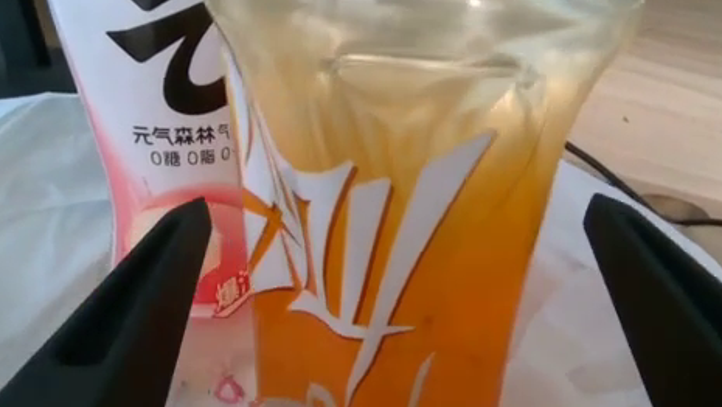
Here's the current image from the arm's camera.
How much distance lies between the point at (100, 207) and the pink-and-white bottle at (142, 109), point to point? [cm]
About 11.1 centimeters

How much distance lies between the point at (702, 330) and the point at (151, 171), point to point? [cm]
About 13.2 centimeters

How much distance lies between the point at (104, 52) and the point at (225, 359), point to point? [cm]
About 10.9 centimeters

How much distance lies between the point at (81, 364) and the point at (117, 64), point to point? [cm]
About 7.6 centimeters

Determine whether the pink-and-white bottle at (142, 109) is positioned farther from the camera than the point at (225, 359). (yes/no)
No

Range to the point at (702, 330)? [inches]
About 3.2 inches

